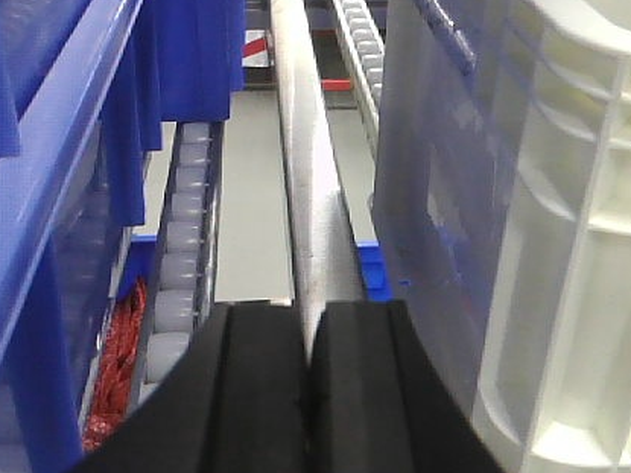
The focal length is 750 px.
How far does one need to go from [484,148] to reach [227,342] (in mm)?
164

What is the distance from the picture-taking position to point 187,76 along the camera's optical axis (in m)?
0.596

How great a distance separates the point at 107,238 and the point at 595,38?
0.389m

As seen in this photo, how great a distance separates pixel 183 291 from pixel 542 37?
289mm

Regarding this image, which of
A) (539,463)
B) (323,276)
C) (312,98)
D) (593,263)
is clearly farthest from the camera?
(312,98)

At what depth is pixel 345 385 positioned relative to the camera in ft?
0.304

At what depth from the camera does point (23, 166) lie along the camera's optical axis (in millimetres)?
230

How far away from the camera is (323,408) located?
9.1cm

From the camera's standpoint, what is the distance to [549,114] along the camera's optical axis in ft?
0.627

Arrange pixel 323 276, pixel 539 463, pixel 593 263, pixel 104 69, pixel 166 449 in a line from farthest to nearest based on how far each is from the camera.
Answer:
1. pixel 323 276
2. pixel 104 69
3. pixel 539 463
4. pixel 593 263
5. pixel 166 449

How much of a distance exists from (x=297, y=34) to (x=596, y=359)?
1.901 ft

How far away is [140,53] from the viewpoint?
53.2 cm

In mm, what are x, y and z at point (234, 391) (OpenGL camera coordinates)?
(-10, -19, -96)

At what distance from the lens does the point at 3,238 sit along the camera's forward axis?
20.5cm

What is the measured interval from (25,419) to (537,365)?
18.1 centimetres

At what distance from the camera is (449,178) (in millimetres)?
301

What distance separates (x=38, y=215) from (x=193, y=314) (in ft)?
0.668

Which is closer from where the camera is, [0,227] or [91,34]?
[0,227]

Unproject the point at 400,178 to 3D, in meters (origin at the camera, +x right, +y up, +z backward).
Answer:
(0.049, 0.033, -0.426)

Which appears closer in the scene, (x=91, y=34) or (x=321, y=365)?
(x=321, y=365)

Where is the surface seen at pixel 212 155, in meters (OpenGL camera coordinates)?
(-0.077, 0.060, -0.556)

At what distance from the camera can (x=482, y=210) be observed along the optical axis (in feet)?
0.827

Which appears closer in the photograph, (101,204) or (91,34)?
(91,34)
